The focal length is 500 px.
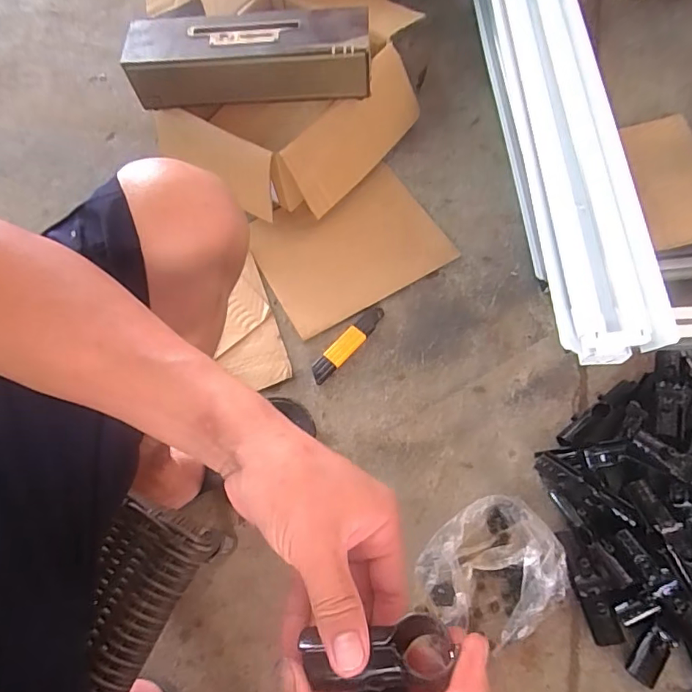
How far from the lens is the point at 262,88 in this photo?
790 mm

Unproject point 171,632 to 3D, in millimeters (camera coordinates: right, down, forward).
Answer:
(-226, 371, 642)

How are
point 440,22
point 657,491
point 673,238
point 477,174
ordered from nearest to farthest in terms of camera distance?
point 657,491
point 673,238
point 477,174
point 440,22

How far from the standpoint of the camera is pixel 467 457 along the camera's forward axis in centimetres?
70.4

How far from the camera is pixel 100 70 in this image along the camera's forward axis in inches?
44.35

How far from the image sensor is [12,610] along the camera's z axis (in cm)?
34.9

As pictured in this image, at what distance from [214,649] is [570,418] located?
569 millimetres

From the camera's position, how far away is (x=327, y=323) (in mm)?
793

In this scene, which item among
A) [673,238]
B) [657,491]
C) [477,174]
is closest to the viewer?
[657,491]

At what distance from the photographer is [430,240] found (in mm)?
846

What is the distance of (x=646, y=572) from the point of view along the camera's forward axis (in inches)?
23.04

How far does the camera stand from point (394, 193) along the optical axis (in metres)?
0.897

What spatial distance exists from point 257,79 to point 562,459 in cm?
72.3

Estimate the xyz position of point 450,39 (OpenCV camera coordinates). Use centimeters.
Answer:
(22.4, -65.7, 106.2)

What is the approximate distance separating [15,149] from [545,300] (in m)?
1.100

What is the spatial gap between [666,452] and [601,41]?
888 millimetres

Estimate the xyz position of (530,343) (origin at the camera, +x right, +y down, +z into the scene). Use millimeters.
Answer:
(285, -4, 767)

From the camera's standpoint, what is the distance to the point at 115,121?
1.026 m

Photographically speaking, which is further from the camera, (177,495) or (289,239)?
(289,239)

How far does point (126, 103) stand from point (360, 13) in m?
0.581

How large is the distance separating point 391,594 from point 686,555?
47.9 cm

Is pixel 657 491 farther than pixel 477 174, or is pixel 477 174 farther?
pixel 477 174

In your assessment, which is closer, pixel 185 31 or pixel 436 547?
pixel 436 547
